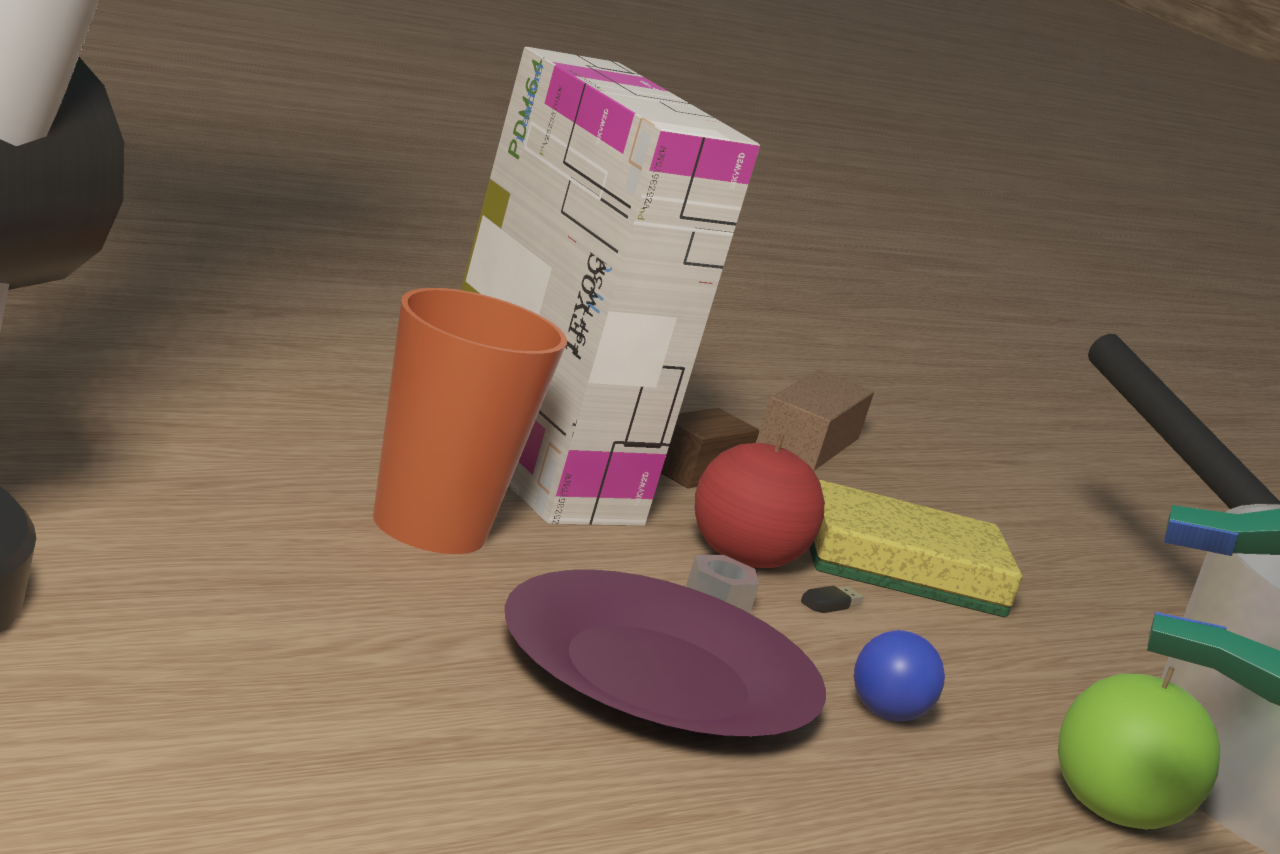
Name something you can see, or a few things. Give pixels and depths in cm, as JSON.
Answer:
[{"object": "ball", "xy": [899, 675], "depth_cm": 97.1}, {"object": "cup", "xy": [459, 414], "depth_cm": 99.7}]

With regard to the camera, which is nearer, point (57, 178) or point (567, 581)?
point (57, 178)

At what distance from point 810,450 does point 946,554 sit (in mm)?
171

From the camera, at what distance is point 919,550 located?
1.145 metres

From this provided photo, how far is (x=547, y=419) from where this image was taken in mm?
1107

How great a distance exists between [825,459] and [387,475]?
0.376m

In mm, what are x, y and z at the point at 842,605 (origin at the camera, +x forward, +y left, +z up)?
(1101, -106, -94)

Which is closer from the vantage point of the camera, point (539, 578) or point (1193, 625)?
point (1193, 625)

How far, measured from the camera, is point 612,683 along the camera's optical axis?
94.1cm

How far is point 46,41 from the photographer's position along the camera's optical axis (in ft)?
2.437

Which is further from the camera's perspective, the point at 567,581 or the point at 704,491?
the point at 704,491

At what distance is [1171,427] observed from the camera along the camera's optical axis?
1.157 meters

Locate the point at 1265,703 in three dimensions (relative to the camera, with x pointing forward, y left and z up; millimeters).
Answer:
(969, -289, -128)

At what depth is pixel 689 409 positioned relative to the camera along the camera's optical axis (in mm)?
1347

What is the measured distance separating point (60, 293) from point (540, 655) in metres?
0.458

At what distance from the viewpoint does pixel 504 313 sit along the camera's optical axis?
41.62 inches

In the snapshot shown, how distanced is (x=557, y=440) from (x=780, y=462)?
0.386 feet

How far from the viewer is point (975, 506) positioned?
1325 millimetres
